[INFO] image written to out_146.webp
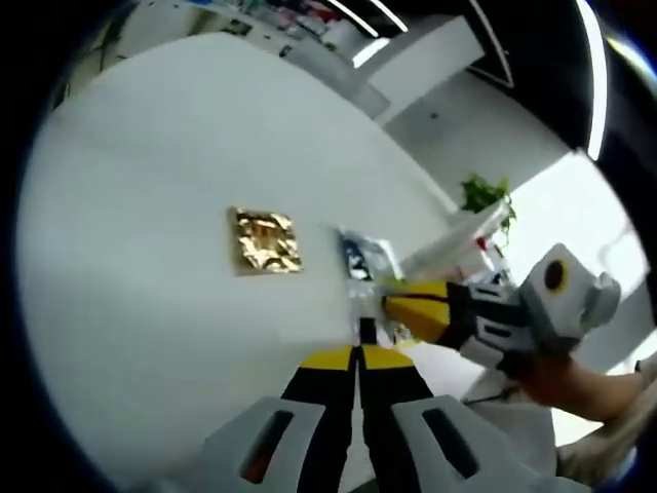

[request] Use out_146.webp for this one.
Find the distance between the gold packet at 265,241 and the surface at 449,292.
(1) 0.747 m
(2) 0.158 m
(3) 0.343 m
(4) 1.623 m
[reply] 2
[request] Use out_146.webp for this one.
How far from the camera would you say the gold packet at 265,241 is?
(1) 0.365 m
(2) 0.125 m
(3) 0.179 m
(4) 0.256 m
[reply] 3
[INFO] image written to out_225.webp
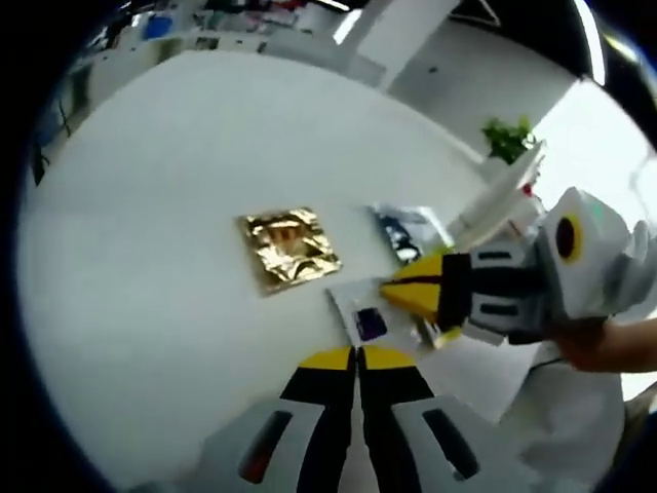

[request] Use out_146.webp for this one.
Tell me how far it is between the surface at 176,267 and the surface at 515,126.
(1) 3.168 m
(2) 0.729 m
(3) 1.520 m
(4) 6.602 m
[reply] 1
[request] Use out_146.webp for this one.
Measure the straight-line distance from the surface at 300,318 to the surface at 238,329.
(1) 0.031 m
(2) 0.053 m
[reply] 2
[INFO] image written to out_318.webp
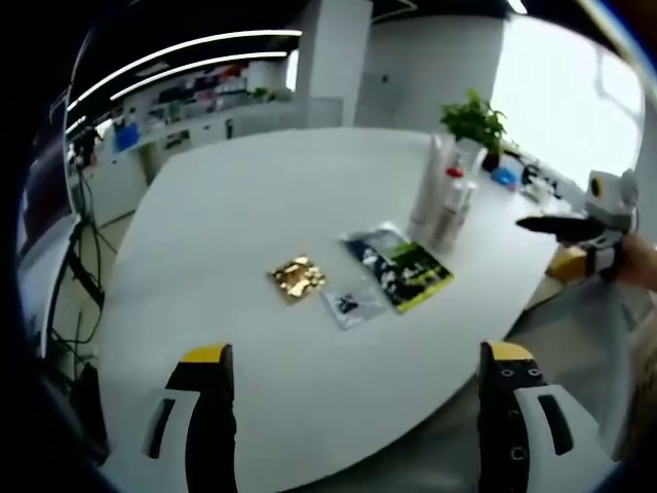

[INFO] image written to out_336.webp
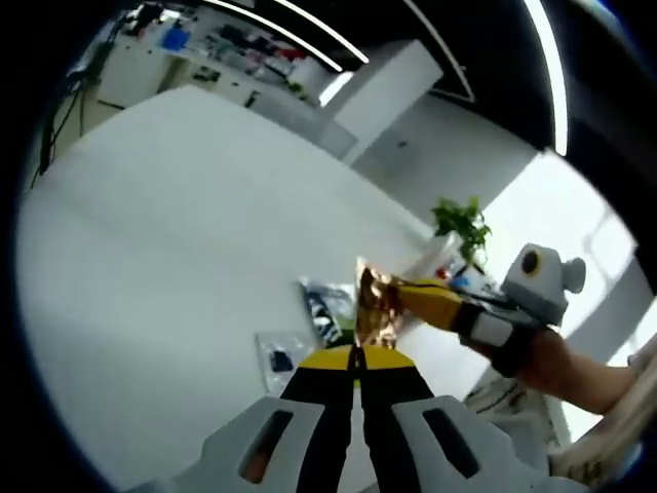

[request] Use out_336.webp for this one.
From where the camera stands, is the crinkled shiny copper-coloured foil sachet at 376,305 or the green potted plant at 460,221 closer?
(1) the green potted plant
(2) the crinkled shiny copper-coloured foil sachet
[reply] 2
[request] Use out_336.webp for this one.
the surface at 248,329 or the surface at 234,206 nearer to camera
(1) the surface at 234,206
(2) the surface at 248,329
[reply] 2
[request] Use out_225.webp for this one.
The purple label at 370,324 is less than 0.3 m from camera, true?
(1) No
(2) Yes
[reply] 2
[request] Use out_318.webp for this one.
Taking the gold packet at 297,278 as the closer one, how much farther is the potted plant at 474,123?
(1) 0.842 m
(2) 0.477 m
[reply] 2
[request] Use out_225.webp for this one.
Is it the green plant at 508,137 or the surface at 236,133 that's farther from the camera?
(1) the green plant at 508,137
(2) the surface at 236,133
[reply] 1
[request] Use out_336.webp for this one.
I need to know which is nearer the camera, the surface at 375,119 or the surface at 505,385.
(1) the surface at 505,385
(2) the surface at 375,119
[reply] 1
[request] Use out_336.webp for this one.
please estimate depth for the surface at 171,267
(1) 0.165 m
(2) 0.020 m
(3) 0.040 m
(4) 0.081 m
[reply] 1
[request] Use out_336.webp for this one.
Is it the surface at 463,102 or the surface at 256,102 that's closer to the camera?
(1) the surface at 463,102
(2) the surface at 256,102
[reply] 2
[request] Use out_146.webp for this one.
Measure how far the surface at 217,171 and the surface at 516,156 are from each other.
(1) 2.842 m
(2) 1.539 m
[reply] 1
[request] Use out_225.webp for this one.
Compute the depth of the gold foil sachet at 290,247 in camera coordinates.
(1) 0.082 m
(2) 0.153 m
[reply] 2
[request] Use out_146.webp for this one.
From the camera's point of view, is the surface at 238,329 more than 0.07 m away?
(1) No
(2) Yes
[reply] 2
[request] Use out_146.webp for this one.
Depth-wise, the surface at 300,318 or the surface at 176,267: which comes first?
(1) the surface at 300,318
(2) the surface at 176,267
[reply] 2
